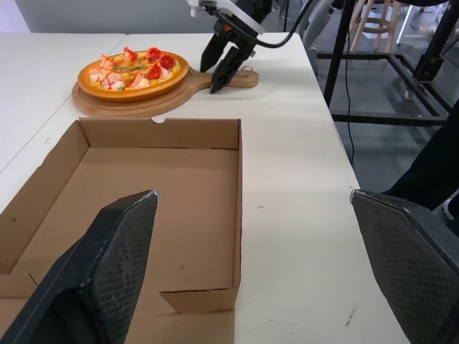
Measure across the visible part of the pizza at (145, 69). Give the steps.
Actual size ≈ 15.1 cm
Edges: (90, 69), (180, 69)
Size in the image = 180 - 90 = 90 px
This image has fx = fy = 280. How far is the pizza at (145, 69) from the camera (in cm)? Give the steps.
Depth = focal length * actual size / size in the image = 280 * 15.1 / 90 = 47.0 cm
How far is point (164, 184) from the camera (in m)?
0.31
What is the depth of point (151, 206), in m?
0.09
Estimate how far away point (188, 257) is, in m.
0.24
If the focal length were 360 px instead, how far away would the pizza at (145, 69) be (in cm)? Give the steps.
Depth = focal length * actual size / size in the image = 360 * 15.1 / 90 = 60.4 cm
